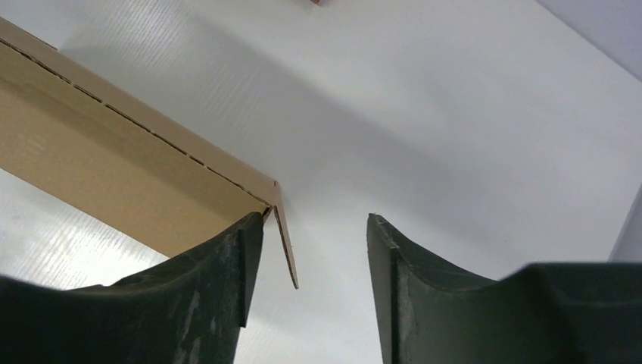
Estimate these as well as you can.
Question: Tell me how far the end effector's fingertips are from the cardboard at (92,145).
Answer: 12.2 centimetres

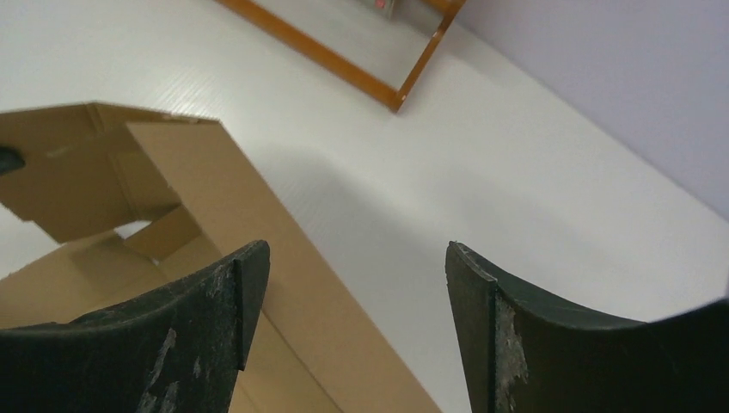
Question: Tell me how far the end effector's fingertips are from the cardboard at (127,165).
Answer: 18.2 centimetres

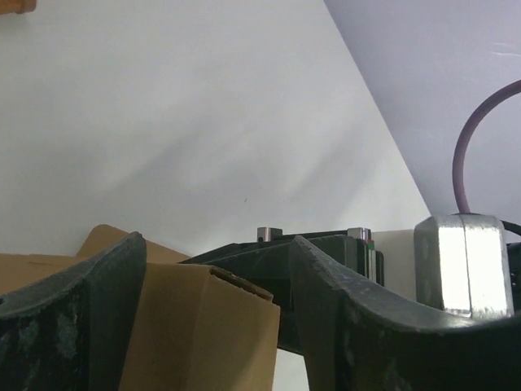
Question: Tell me how far the end effector's fingertips are from the cardboard at (206,327).
Answer: 3.7 centimetres

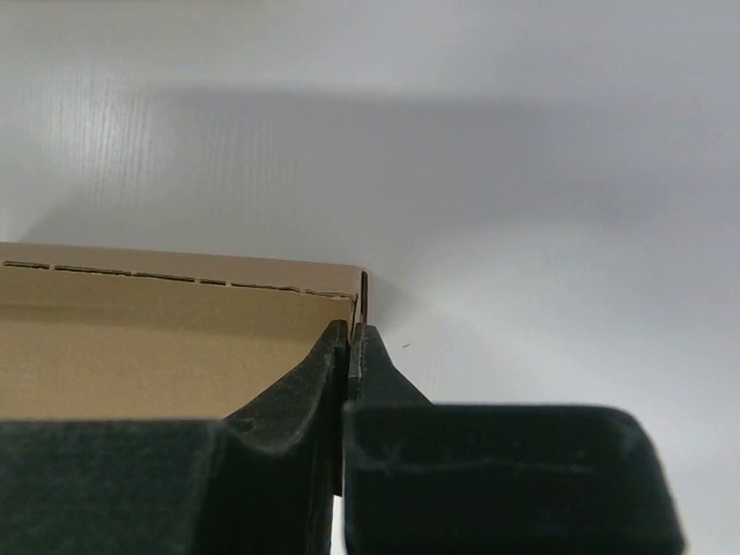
Question: Tell me how far the end effector's fingertips are from the cardboard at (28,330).
Answer: 11.8 centimetres

